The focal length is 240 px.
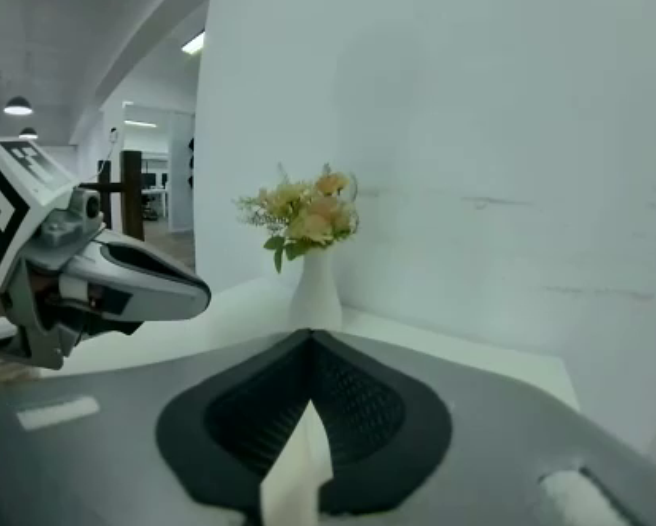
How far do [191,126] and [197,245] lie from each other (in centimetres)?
444.7

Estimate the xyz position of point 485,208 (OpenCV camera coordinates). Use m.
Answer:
(0.299, -0.092, 0.405)

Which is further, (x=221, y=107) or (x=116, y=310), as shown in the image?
(x=221, y=107)

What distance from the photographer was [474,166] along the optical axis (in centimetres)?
39.3

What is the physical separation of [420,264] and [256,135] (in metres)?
0.570

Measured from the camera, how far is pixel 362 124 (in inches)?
18.56

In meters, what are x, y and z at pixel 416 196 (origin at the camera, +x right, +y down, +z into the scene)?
(0.184, -0.131, 0.463)

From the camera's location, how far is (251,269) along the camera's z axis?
29.91 inches

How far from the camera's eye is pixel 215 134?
0.717 m

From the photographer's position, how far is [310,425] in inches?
11.81

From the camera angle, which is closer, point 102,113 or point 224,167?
point 224,167

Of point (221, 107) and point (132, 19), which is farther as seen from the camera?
point (132, 19)

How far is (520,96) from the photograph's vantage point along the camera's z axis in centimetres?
30.9

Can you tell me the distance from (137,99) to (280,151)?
4.581m

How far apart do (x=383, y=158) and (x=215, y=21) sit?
93.1 centimetres

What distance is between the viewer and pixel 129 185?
1473 millimetres

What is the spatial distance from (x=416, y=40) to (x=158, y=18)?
1749 mm

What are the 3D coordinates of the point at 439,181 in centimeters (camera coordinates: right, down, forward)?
(22.2, -15.3, 43.4)

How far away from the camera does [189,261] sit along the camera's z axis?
297.7cm

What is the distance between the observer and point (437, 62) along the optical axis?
35.7 centimetres

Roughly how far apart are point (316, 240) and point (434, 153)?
0.976ft

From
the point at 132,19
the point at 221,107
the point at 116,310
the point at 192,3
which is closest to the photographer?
the point at 116,310

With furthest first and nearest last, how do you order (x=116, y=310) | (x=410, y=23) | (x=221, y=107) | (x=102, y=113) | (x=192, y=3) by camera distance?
(x=102, y=113)
(x=192, y=3)
(x=221, y=107)
(x=410, y=23)
(x=116, y=310)
